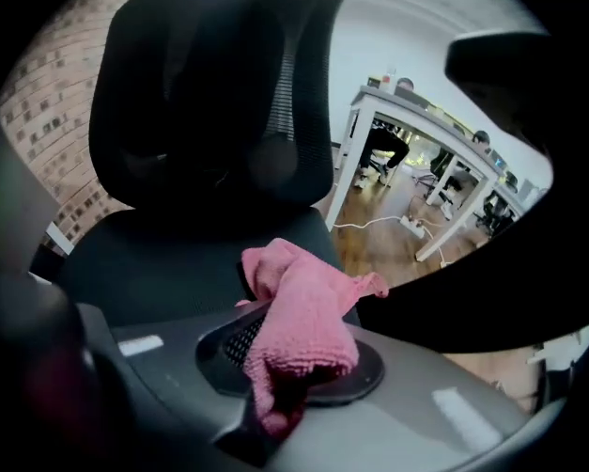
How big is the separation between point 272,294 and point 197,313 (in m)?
0.07

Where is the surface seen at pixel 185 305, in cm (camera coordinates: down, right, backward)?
(6.3, -9.8, -10.2)

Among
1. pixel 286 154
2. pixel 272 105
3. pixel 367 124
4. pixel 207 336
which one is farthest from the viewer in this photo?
pixel 367 124

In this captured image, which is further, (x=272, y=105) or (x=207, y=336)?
(x=272, y=105)

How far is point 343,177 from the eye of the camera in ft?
2.01

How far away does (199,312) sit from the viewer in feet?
0.33

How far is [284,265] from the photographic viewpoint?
11.6cm

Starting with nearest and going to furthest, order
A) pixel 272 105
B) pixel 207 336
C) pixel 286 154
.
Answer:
pixel 207 336 < pixel 272 105 < pixel 286 154

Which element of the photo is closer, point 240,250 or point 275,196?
point 240,250

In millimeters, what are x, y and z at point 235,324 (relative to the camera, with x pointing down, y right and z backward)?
(47, -31, -65)

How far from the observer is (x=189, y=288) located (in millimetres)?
113

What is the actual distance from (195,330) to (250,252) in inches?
3.59

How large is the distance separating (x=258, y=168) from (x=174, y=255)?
151 mm

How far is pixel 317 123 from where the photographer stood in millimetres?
140

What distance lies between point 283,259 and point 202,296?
82 millimetres

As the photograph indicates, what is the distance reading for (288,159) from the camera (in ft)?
0.55

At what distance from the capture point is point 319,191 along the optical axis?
21.1 centimetres

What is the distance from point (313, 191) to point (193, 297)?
19.9 centimetres

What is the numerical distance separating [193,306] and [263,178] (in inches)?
6.61

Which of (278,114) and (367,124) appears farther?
(367,124)

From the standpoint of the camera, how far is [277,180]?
18.6cm

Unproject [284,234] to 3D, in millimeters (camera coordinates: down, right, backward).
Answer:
(-2, -13, -171)

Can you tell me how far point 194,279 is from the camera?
0.12 m
